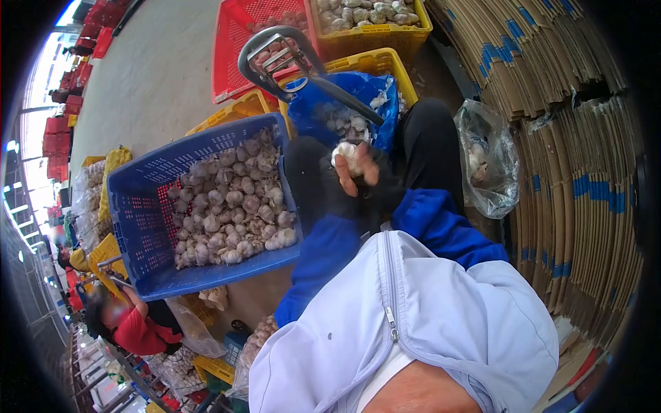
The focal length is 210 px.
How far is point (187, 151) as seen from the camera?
20.52 inches

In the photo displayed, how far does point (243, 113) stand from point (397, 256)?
0.722m

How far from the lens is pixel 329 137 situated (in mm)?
552

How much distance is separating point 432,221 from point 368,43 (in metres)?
0.665

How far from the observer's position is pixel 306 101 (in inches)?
19.87

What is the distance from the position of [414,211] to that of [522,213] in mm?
581

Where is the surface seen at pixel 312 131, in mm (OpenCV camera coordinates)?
(-38, -199, 550)

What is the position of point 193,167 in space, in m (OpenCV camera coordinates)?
(-0.450, -0.128, 0.607)

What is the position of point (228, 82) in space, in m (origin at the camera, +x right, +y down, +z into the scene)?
(-0.401, -0.498, 0.690)

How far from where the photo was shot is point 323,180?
352 millimetres

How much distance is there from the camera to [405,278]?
0.732ft

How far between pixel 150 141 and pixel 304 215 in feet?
5.391

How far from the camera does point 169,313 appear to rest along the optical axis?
3.099 feet

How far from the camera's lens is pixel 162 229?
2.112 feet

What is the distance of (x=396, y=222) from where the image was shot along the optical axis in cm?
34.2

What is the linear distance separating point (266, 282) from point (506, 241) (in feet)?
3.938

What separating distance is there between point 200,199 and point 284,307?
52.2 centimetres

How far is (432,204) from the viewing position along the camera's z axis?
31.1 cm
